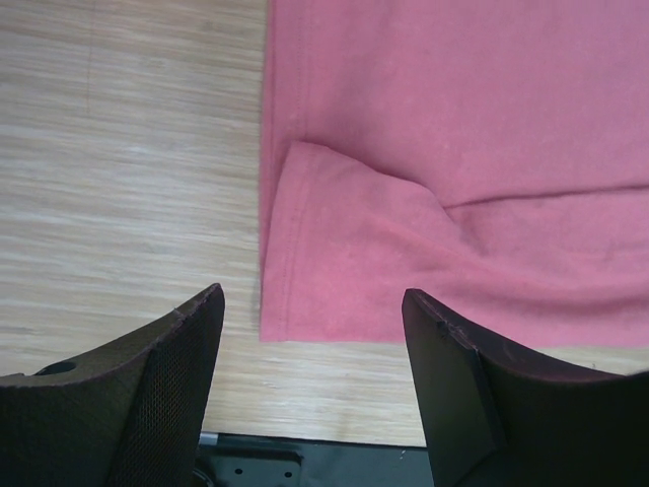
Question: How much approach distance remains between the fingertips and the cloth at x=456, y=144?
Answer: Approx. 0.126 meters

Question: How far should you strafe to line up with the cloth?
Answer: Right: 0.087 meters

